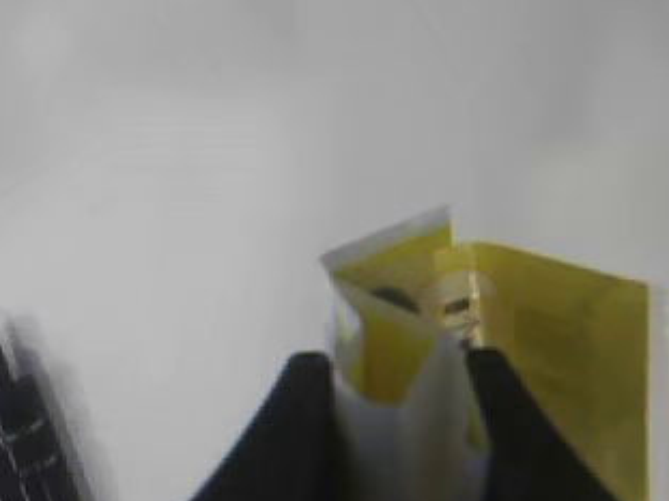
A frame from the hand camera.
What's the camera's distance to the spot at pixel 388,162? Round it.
20 cm
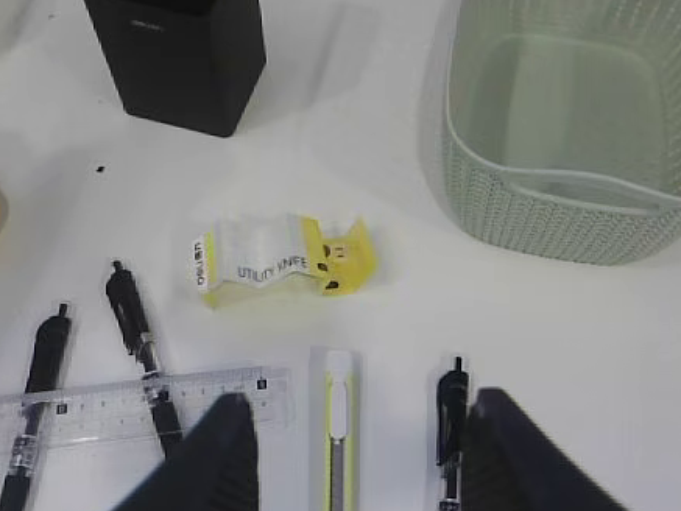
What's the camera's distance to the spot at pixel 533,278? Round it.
44 cm
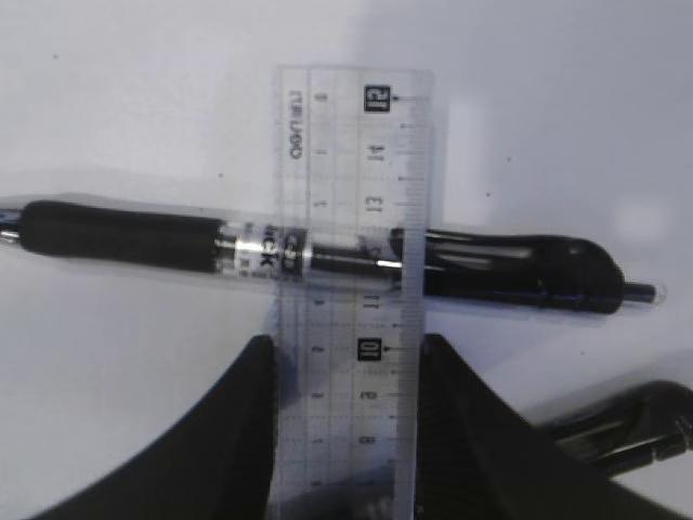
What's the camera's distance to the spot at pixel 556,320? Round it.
12 cm
